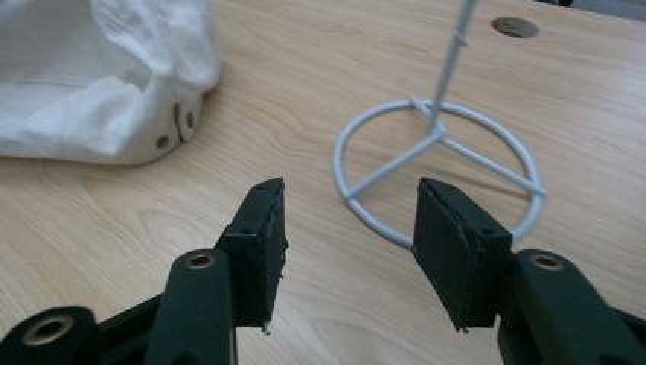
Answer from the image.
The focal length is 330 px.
Range to the point at (x=76, y=79)?
A: 27.2 centimeters
B: 18.4 centimeters
Answer:
A
What's the spatial distance between the point at (x=626, y=266) and the point at (x=279, y=43)?
A: 20.0 centimeters
B: 52.7 centimeters
C: 85.6 centimeters
D: 32.5 centimeters
Answer:
D
how far between the point at (x=156, y=231) and the point at (x=381, y=332)
A: 4.6 centimeters
B: 13.9 centimeters
C: 8.0 centimeters
D: 24.3 centimeters
Answer:
B
dist the point at (x=76, y=79) to the point at (x=250, y=149)?
A: 9.5 centimeters
B: 16.7 centimeters
C: 5.5 centimeters
Answer:
B
Report the depth value at the point at (x=156, y=231).
A: 9.3 centimeters
B: 19.6 centimeters
Answer:
B
Depth ordering question: the point at (x=279, y=43) in front of the point at (x=305, y=231) relative to the camera?
A: Yes
B: No
Answer:
B
How far from the camera would you say the point at (x=381, y=332) is?
A: 34.6 centimeters
B: 7.3 centimeters
C: 15.9 centimeters
D: 75.1 centimeters
Answer:
C
